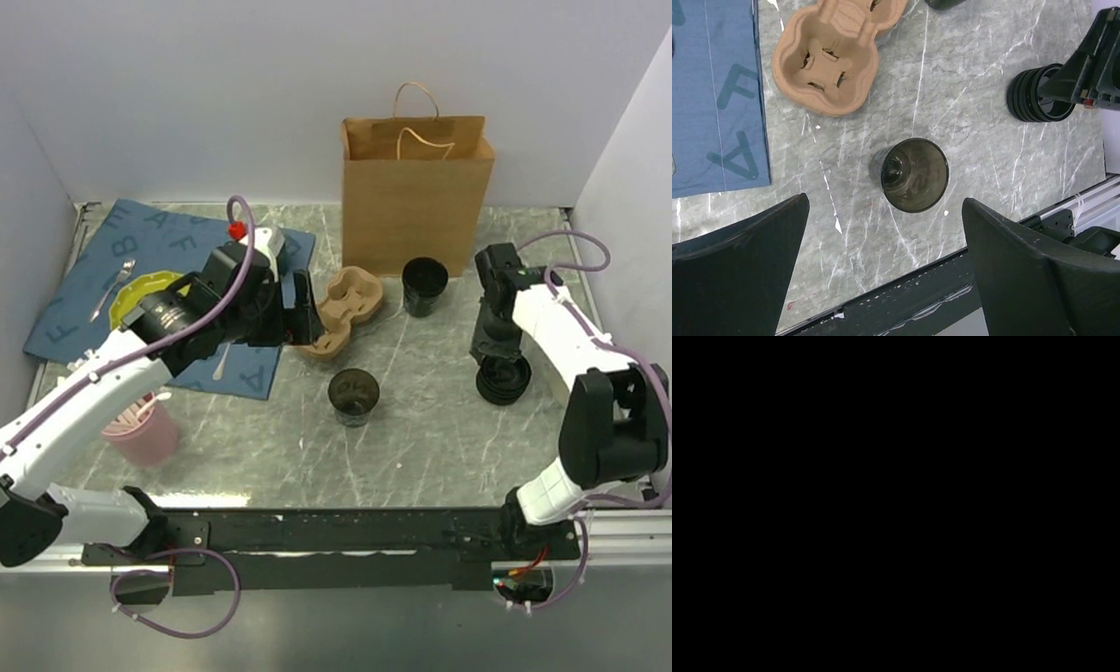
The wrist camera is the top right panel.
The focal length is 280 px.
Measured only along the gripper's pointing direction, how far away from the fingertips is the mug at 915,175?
16.7 centimeters
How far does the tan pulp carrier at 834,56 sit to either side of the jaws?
left by 7.3 centimeters
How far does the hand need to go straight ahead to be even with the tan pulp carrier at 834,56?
24.0 centimeters
